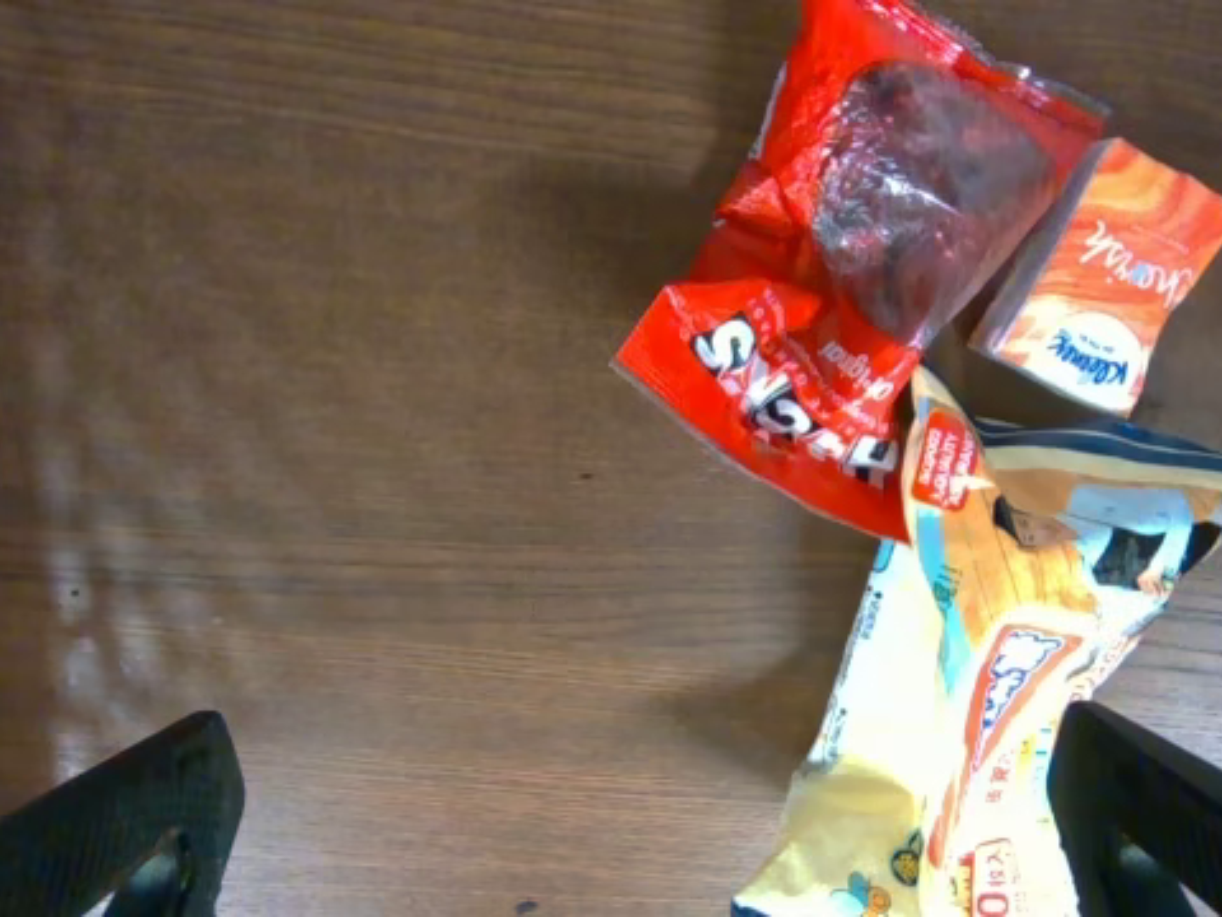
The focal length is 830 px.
### If the red snack packet at column 922, row 143 were knocked straight sideways toward the closer of the photo's left and right edges, which edge would it head for, right or left?
Right

### If the orange packet at column 1116, row 255 and the red snack packet at column 922, row 143 traded places, would the orange packet at column 1116, row 255 end up to the left or right of the red snack packet at column 922, row 143?
Left

